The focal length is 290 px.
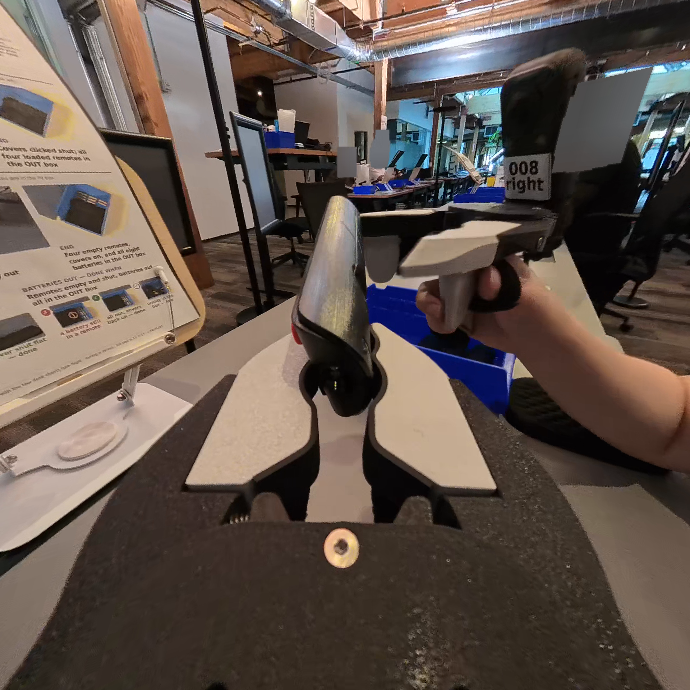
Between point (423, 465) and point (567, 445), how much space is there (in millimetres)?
411

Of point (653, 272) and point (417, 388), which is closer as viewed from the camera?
point (417, 388)

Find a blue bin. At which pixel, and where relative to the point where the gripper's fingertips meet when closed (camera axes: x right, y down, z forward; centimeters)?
(467, 369), offset (16.0, 4.0, 23.2)

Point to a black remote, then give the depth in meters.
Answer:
[331, 284], 0.095 meters

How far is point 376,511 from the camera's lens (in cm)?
30.5

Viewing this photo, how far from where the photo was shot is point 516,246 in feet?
0.525

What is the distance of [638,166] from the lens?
54.28 inches

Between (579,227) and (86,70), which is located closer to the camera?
(579,227)

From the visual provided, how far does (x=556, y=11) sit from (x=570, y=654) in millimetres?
6420

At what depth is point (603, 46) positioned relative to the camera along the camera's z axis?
4.052 m

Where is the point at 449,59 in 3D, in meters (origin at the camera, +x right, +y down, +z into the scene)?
(1.764, -4.836, 4.910)

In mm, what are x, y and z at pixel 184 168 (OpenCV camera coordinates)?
(-2421, -2671, 4378)

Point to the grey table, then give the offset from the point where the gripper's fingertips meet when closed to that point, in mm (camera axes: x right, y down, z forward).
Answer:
(223, 347), offset (-253, 13, 462)

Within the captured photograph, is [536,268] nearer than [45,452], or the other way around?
[45,452]

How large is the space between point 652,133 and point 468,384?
6.754 metres

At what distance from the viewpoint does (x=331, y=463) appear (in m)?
0.357

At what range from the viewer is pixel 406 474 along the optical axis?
0.216 feet

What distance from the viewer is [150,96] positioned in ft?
7.270

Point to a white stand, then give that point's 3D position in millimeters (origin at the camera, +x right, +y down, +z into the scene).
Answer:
(129, 381), at (-308, 52, 414)

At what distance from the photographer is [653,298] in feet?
8.196

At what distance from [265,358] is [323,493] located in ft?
0.904
